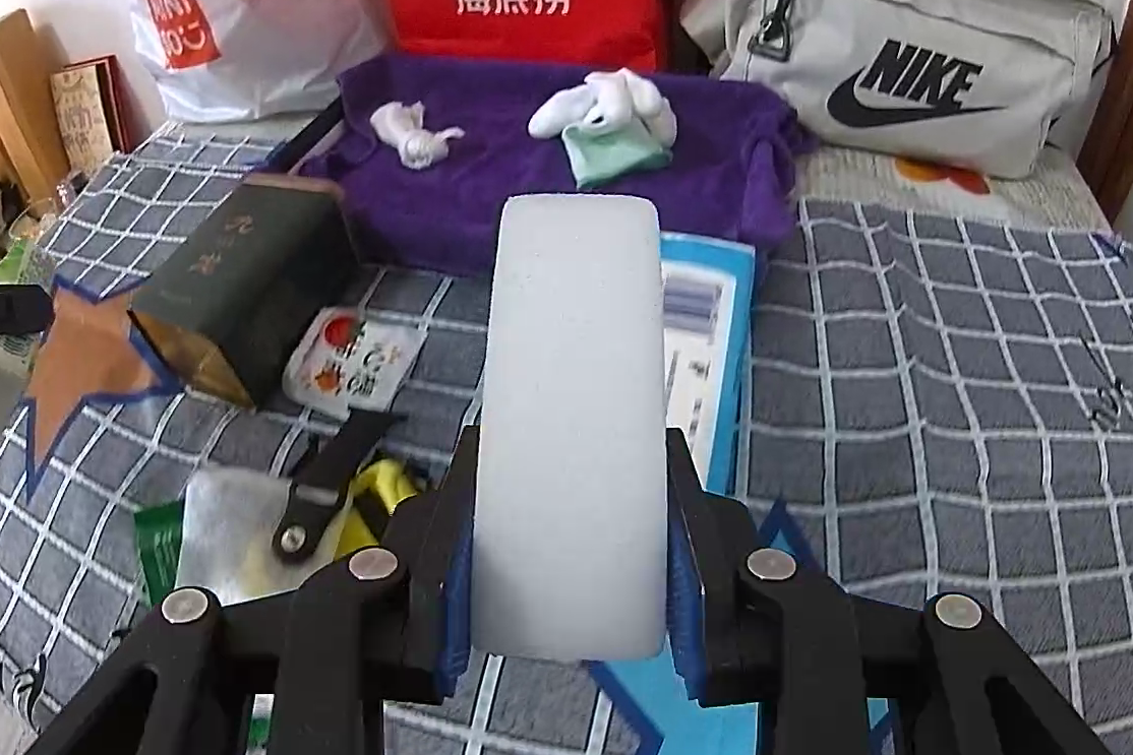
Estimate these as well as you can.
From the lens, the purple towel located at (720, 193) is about 0.402 m away.
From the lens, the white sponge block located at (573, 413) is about 0.102 m away.
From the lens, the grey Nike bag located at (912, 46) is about 0.378 m away.
